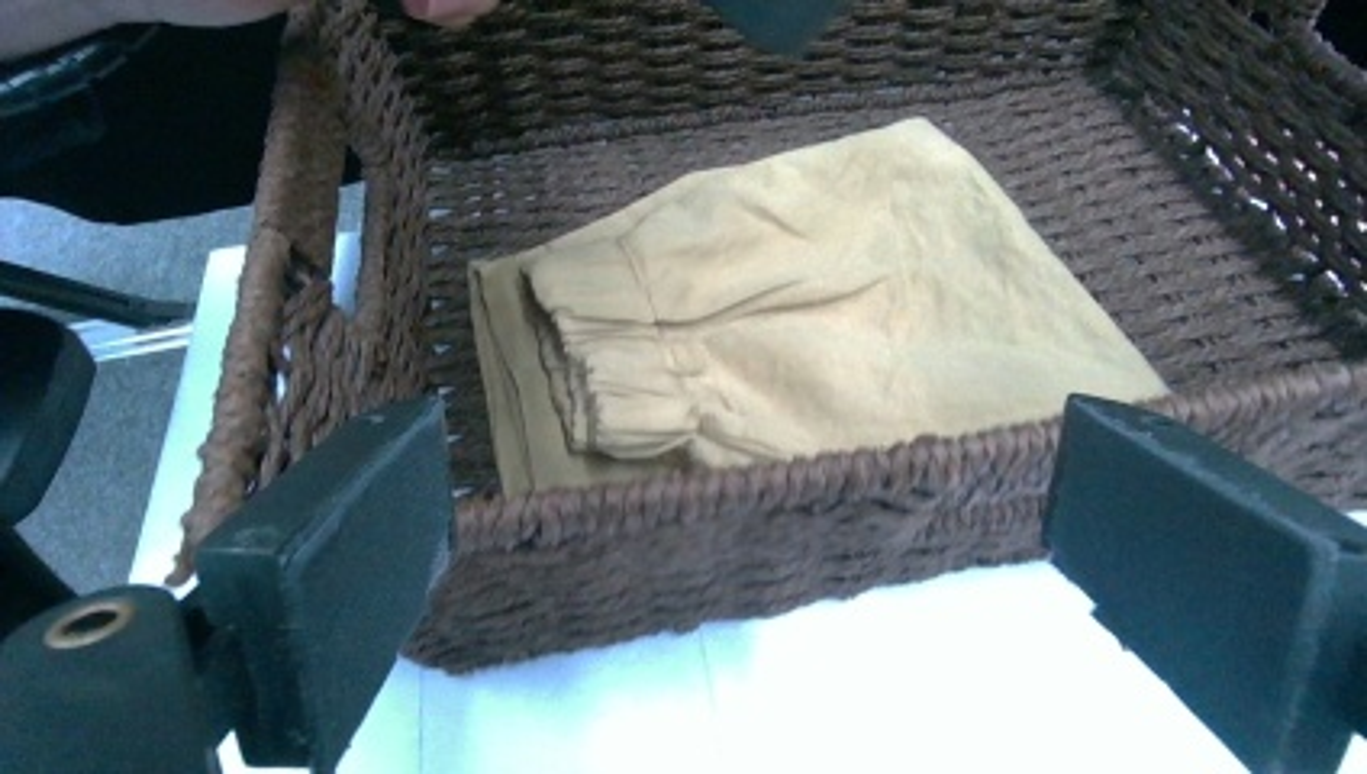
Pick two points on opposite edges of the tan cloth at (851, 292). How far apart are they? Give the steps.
Physical size ≈ 22.8 cm
Endpoints: (486, 363), (1053, 254)
Size in pixels = √((1053 - 486)² + (363 - 254)²) = 577 px
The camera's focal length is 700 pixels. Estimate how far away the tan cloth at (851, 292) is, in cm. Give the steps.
Distance from the camera = focal length × physical size / size in pixels = 700 × 22.8 / 577 = 27.7 cm
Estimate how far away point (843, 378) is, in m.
0.248
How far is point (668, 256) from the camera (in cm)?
26.9
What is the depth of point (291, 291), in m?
0.185
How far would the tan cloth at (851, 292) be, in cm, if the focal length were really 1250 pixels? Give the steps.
Distance from the camera = focal length × physical size / size in pixels = 1250 × 22.8 / 577 = 49.4 cm
